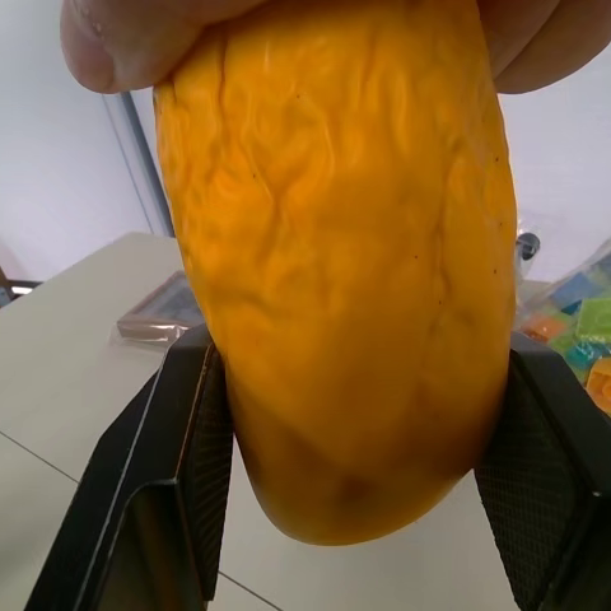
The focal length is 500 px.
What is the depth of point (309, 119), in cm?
5.9
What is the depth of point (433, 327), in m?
0.062
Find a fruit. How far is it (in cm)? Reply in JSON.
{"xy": [340, 267], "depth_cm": 5.9}
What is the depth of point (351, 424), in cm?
6.5
